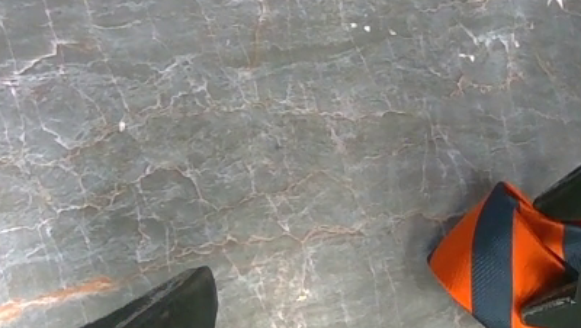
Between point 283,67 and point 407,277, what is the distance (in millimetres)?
117

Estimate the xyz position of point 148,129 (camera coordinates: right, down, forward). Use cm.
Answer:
(-5.7, -1.3, 27.5)

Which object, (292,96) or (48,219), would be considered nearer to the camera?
(48,219)

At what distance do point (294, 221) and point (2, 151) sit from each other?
117 millimetres

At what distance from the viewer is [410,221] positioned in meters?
0.306

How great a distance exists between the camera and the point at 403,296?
0.302 metres

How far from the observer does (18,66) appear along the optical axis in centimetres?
26.3

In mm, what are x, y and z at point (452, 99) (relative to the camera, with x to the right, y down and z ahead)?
(84, -33, 318)

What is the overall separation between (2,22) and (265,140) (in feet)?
0.356

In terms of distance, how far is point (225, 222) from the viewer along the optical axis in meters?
0.281

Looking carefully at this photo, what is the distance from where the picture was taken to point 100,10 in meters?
0.273

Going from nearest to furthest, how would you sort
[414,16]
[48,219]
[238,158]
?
[48,219], [238,158], [414,16]

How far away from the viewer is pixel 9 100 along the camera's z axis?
0.856 ft

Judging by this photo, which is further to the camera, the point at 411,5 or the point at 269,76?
the point at 411,5

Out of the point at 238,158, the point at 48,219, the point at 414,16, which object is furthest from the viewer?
the point at 414,16

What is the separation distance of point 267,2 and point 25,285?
6.06 inches

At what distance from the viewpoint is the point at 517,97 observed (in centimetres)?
33.1

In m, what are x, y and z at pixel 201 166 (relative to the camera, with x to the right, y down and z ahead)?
(-0.037, 0.001, 0.280)

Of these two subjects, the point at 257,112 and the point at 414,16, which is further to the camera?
the point at 414,16

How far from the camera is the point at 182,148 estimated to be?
27.8 cm

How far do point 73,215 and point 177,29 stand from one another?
8.7 centimetres

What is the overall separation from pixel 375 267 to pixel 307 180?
5.4 centimetres

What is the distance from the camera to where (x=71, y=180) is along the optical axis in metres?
0.265
